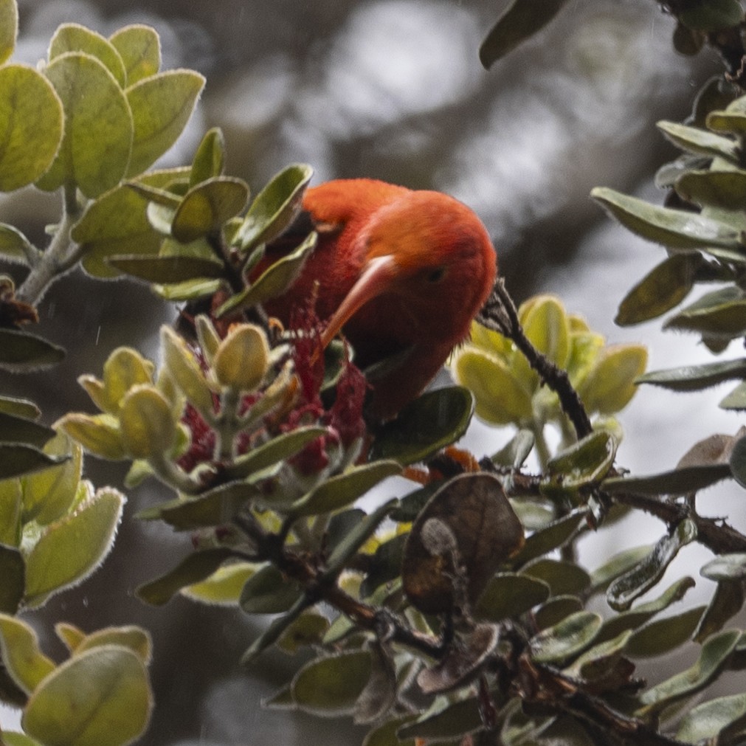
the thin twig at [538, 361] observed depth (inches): 12.1
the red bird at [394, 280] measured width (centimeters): 4.9
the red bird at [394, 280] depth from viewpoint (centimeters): 34.5
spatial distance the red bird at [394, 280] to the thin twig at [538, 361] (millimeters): 48
